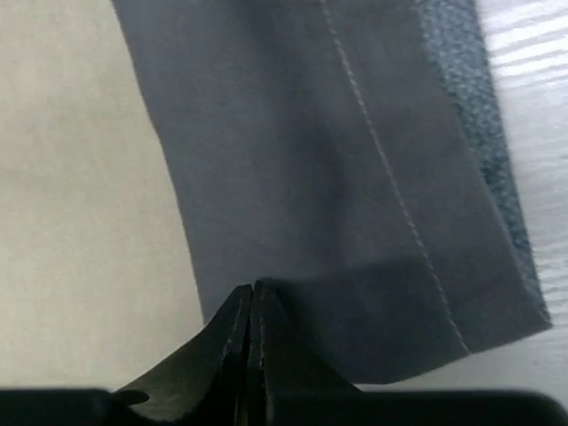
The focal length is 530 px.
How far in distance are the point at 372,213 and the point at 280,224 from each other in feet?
0.09

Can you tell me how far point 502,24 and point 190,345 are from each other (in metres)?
0.11

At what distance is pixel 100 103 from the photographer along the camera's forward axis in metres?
0.17

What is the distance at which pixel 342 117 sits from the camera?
0.480 feet

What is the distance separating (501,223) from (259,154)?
0.07 metres

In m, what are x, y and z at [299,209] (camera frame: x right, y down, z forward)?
(0.004, -0.001, 0.152)

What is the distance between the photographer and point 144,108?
0.548 ft

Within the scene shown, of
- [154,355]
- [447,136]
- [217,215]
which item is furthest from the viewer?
[154,355]

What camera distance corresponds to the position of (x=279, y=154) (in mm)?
151

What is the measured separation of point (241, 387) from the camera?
0.09 m

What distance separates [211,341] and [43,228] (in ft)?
0.37

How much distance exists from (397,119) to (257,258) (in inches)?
2.22

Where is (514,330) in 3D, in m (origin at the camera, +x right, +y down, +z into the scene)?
(0.063, 0.032, 0.145)

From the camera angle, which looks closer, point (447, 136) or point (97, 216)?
point (447, 136)

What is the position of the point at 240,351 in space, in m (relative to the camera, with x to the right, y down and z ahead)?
(-0.008, 0.025, 0.097)

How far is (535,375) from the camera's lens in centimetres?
14.8

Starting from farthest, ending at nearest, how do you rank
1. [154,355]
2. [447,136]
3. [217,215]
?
[154,355], [217,215], [447,136]

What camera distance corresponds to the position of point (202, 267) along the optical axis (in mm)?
169

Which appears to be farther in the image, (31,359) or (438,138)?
(31,359)

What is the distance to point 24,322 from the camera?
197 millimetres

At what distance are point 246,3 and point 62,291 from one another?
0.389ft

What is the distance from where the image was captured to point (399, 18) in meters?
0.14
